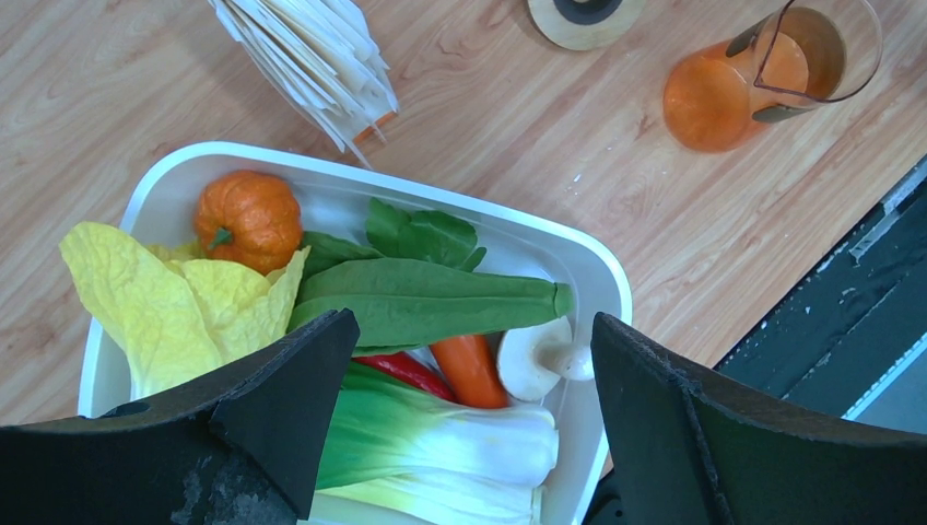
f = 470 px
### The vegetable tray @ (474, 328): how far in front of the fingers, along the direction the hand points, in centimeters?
9.1 cm

